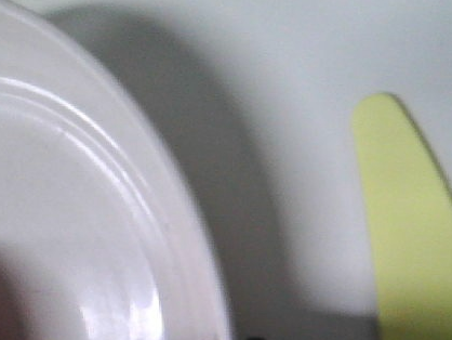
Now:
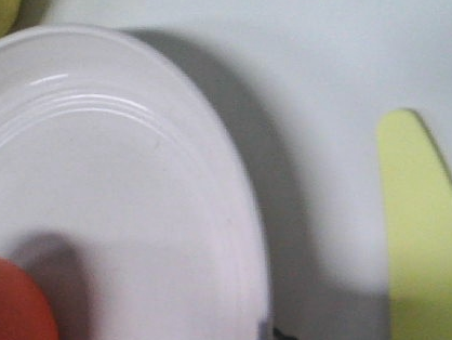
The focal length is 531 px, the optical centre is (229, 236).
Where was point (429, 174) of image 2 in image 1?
[419, 172]
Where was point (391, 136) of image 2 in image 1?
[372, 129]
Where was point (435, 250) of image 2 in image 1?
[430, 263]
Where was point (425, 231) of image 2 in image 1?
[417, 240]
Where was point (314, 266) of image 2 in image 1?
[289, 286]
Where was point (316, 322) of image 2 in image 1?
out of view
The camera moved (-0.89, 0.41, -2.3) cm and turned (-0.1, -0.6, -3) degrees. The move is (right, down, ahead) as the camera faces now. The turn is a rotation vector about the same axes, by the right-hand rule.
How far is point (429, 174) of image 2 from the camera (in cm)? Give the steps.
Same point in image 1: (419, 172)
Lens distortion: small
With the camera's turn undone = (419, 172) rotated by (0.1, 0.6, 3) degrees = (428, 181)
Parallax in y = 181 - 174 = 7 px, too small to triangulate
Estimated depth ~ 13.9 cm
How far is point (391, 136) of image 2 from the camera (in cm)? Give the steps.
Same point in image 1: (372, 129)
Lens distortion: small
With the camera's turn undone = (372, 129) rotated by (0.1, 0.6, 3) degrees = (383, 136)
Parallax in x = 383 - 391 = -8 px, too small to triangulate
Estimated depth ~ 14.5 cm
